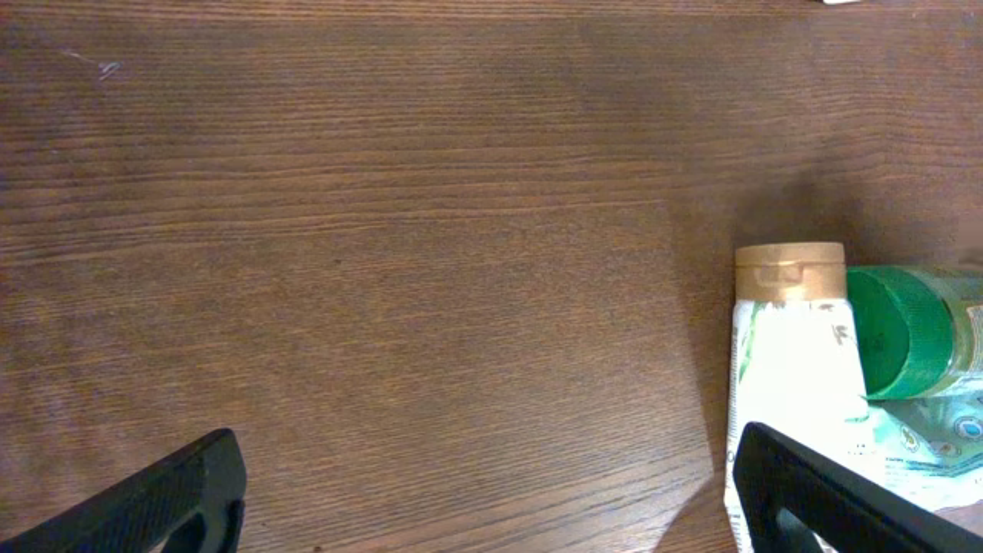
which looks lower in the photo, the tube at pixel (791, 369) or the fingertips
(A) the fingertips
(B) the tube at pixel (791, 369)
(A) the fingertips
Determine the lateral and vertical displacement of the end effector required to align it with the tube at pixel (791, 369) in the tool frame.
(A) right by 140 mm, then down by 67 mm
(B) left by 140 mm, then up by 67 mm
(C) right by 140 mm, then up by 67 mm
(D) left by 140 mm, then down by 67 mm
(A) right by 140 mm, then down by 67 mm
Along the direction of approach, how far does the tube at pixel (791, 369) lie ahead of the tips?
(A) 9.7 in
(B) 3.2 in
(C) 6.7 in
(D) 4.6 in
(D) 4.6 in
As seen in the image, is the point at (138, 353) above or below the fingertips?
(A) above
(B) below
(A) above
